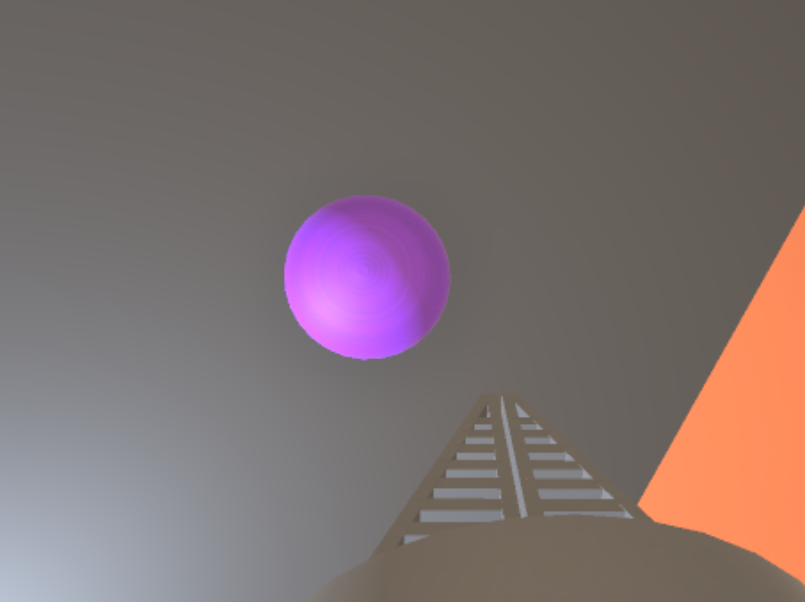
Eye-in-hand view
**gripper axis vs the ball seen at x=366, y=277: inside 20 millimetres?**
no

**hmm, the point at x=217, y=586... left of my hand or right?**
left

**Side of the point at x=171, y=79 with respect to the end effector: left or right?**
left

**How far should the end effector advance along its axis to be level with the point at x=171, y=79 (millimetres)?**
153 millimetres

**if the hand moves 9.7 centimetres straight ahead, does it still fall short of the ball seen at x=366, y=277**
no

